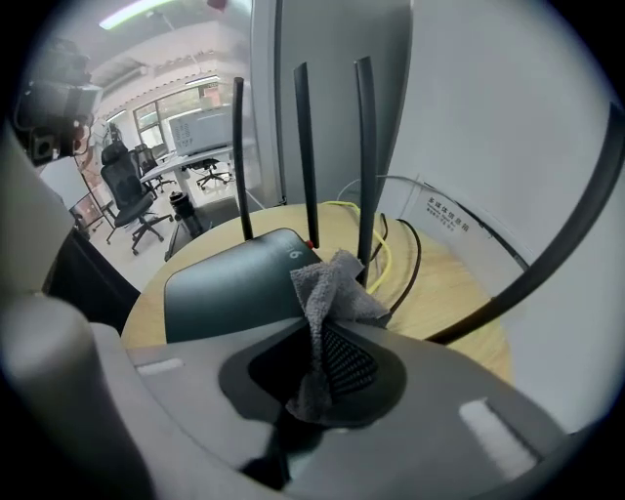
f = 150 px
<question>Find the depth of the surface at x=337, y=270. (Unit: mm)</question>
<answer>113 millimeters.</answer>
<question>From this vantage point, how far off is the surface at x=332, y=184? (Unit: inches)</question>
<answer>18.6 inches.</answer>
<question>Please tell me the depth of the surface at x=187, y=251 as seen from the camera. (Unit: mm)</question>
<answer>218 millimeters.</answer>
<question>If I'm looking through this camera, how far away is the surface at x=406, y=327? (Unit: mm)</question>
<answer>151 millimeters.</answer>
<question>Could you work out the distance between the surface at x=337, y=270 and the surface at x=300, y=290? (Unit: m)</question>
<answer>0.033 meters.</answer>
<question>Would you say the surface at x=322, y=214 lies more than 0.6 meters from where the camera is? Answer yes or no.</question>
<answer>No.</answer>
